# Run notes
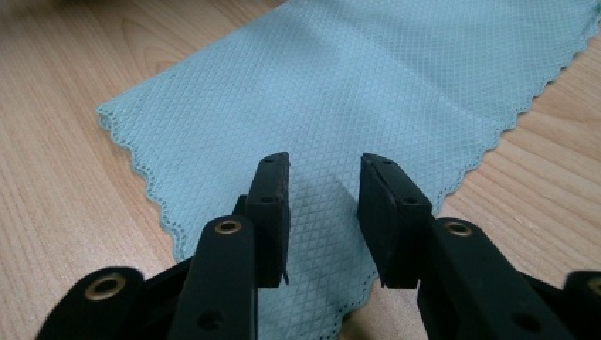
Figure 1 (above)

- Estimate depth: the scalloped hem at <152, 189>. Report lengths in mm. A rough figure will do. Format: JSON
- {"estimate_mm": 117}
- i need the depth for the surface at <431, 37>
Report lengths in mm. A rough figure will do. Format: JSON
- {"estimate_mm": 161}
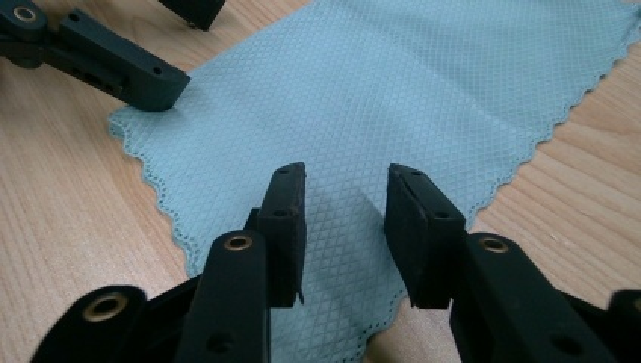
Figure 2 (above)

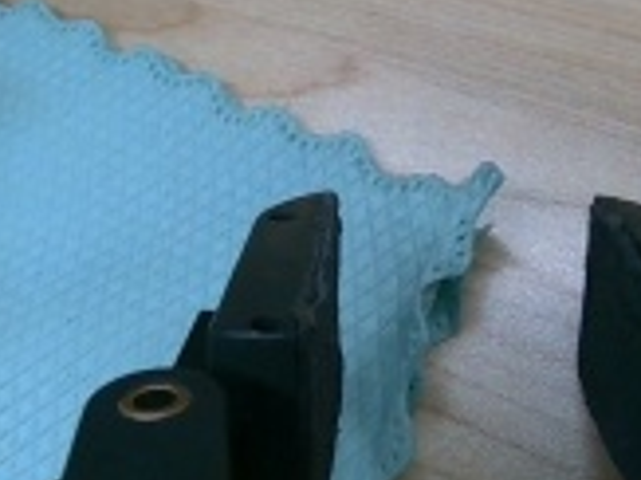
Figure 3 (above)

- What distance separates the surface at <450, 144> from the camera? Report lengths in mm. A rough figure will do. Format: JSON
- {"estimate_mm": 129}
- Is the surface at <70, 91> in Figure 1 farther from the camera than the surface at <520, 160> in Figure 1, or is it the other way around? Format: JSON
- {"estimate": "surface at <70, 91> in Figure 1"}
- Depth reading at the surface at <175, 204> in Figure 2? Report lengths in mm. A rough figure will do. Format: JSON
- {"estimate_mm": 115}
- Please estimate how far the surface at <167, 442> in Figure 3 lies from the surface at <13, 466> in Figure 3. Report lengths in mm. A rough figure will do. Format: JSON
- {"estimate_mm": 57}
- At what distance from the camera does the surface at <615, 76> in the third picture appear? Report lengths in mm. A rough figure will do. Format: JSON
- {"estimate_mm": 126}
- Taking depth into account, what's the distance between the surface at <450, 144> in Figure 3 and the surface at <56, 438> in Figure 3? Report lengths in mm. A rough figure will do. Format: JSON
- {"estimate_mm": 69}
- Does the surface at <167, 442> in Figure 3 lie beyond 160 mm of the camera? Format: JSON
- {"estimate": false}
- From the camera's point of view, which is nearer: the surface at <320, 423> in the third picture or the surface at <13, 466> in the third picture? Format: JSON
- {"estimate": "surface at <320, 423> in the third picture"}
